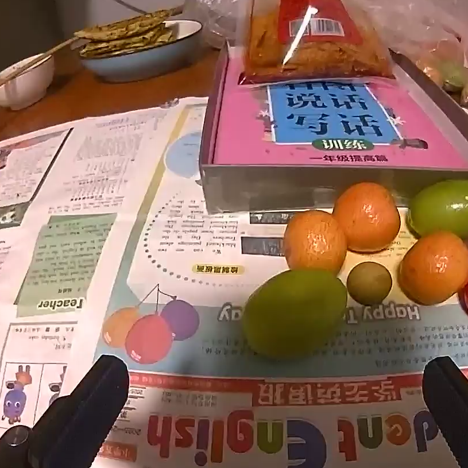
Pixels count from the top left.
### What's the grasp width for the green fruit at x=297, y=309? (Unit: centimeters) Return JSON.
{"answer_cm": 4.6}

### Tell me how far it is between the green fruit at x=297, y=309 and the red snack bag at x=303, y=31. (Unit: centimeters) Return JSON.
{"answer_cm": 32.0}

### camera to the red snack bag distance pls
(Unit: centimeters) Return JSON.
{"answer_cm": 32.9}

